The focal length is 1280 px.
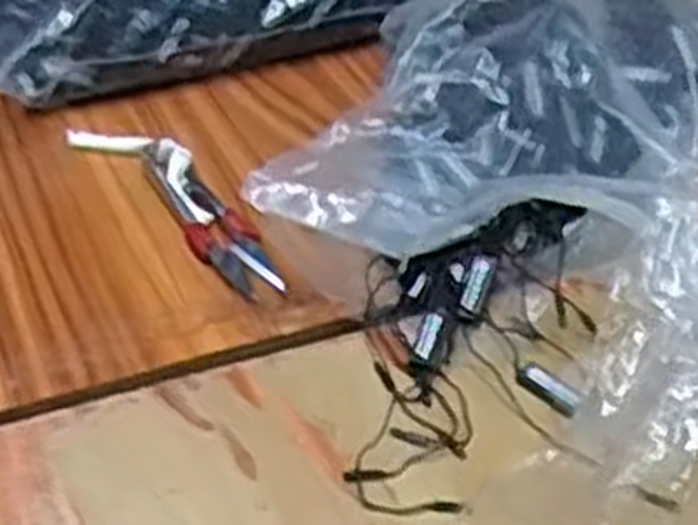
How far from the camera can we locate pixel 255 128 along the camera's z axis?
1.914 feet

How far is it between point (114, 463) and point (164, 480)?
18mm

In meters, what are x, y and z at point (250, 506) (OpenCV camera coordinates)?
(-0.031, 0.077, 0.400)

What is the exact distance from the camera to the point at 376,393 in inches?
17.11

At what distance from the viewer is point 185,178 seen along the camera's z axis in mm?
537

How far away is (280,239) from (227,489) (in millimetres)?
125

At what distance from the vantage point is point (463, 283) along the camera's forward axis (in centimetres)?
47.3

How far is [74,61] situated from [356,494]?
10.53 inches

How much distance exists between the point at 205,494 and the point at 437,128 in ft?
0.647

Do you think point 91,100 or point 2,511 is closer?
point 2,511

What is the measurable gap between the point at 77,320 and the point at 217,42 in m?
0.175

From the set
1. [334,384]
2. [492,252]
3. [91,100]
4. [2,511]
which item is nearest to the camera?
[2,511]

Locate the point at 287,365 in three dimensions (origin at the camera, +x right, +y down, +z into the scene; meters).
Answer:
(-0.022, 0.036, 0.445)

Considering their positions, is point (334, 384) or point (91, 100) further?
point (91, 100)

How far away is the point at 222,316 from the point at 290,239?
4.1 cm

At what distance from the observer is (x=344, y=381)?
1.440ft

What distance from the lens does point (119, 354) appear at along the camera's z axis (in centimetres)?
46.4

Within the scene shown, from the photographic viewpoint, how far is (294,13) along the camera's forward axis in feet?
1.988

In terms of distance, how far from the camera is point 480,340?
45.4 cm

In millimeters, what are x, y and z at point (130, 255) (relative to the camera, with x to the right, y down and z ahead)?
(-87, -3, 504)

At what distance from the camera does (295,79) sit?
24.12 inches

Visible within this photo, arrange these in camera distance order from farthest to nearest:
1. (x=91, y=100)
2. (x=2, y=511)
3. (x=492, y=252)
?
(x=91, y=100), (x=492, y=252), (x=2, y=511)

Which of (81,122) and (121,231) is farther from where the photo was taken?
(81,122)
